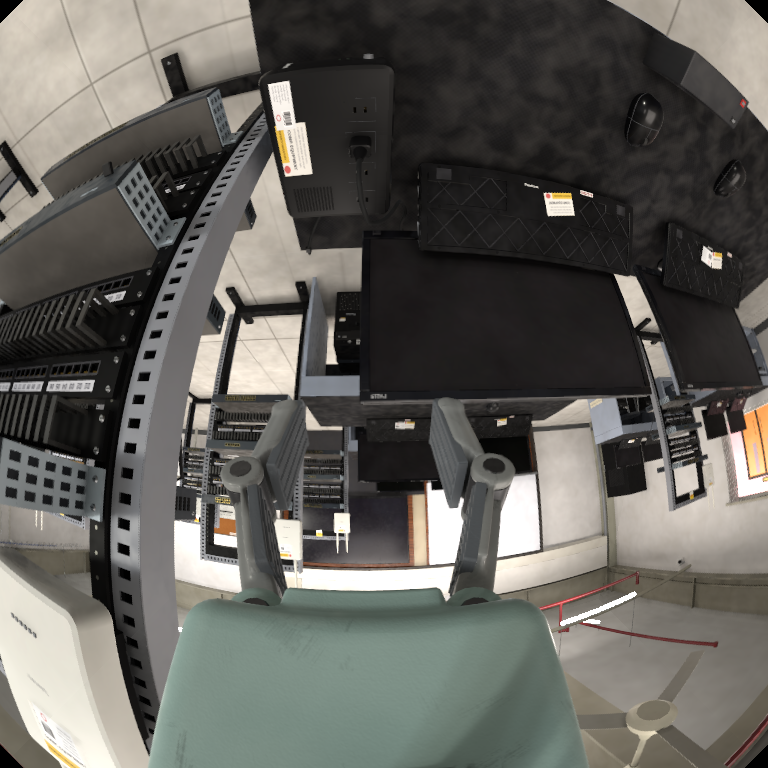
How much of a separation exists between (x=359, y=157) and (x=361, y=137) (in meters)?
0.049

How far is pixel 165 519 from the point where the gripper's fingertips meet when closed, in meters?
0.216

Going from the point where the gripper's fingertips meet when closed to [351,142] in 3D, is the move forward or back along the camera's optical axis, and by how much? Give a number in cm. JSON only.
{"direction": "forward", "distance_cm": 18.0}

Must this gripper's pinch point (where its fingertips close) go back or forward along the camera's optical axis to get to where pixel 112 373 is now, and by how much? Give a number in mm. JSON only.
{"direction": "forward", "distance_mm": 75}

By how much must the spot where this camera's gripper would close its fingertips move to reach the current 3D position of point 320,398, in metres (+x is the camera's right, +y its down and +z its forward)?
(-0.294, 0.046, 1.349)

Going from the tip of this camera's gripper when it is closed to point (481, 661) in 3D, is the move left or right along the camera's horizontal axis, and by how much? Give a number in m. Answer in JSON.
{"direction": "right", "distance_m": 0.022}

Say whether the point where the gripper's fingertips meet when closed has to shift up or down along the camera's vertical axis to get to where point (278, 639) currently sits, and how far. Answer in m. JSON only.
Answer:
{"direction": "down", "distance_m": 0.020}

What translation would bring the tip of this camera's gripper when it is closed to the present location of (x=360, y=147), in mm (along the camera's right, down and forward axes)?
(-22, -311, 178)

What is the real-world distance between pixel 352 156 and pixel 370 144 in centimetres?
2.8

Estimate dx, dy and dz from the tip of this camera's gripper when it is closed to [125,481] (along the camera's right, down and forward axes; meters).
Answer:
(-0.200, 0.055, 0.052)

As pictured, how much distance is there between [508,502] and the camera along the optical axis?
15.348 feet

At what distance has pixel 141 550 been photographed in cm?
16.9

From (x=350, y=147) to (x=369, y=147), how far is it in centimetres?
2.3

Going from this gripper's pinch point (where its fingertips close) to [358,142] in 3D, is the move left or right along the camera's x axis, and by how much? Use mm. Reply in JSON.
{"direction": "left", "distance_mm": 25}

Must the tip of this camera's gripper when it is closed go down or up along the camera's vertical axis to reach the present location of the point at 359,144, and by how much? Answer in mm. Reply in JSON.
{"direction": "up", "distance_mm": 316}

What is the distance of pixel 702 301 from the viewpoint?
1.683ft

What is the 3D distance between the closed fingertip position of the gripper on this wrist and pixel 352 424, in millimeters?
1831

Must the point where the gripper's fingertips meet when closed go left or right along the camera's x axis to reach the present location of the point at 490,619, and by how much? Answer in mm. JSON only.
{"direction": "right", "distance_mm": 25}

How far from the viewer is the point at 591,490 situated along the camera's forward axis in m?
4.958

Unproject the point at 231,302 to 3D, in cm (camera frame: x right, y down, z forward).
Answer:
(-101.0, -54.0, 189.2)
